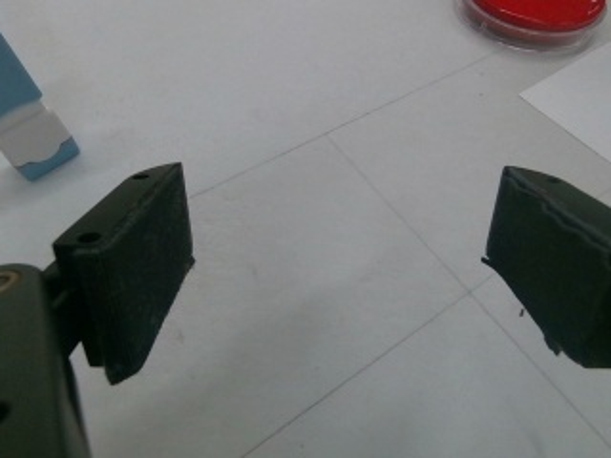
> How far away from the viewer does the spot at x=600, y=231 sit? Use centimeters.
7.2 cm
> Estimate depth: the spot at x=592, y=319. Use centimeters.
7.2 cm
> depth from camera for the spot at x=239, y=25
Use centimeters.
22.8 cm
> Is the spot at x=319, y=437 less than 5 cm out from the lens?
No
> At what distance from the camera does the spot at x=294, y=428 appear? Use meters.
0.124 m
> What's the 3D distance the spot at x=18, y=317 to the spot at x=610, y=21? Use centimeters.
31.3 cm
